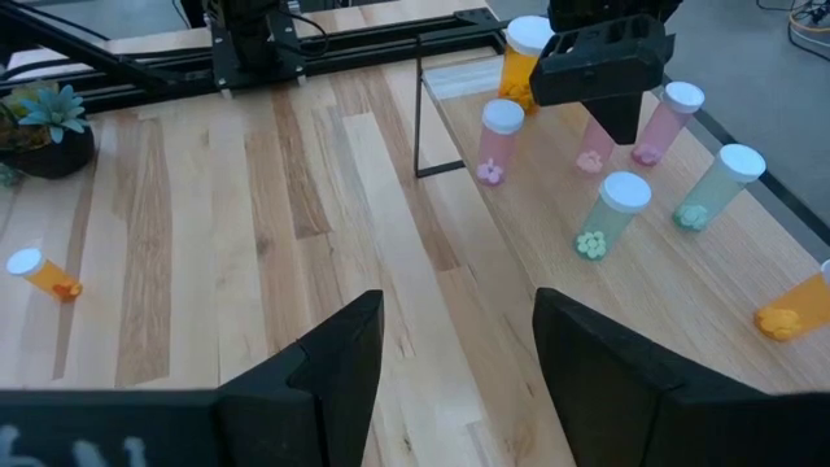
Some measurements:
Left of the end effector or right of it, where's the white cap at <624, 188>? Tell me briefly.
My answer: right.
Left of the end effector or right of it, where's the white-capped pink bottle at <684, 96>? Tell me briefly.
My answer: right.
From the camera's perspective on the wrist, up or down to point at the white-capped pink bottle at <684, 96>? Tell me briefly.
Move up in the image.
how far forward along the gripper's pointing direction is the white cap at <624, 188> relative to the finger tips
Tell me briefly.
Roughly 5.4 in ahead of the tips.
